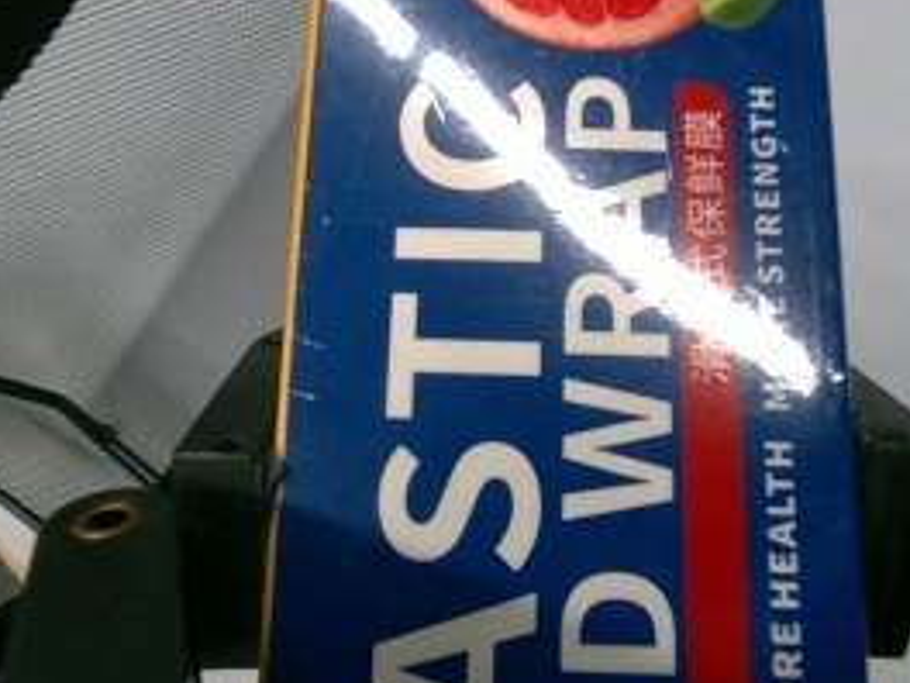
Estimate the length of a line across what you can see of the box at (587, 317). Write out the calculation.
Real size ≈ 5.2 cm
Endpoints: (291, 317), (839, 317)
Size in pixels = 839 - 291 = 548 px
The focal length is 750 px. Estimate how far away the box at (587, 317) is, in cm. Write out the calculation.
Distance = focal length * real size / size in pixels = 750 * 5.2 / 548 = 7.1 cm
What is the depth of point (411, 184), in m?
0.075
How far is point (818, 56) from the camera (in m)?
0.075
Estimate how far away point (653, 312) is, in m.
0.071
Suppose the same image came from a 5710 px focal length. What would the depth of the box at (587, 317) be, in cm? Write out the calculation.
Distance = focal length * real size / size in pixels = 5710 * 5.2 / 548 = 54.2 cm
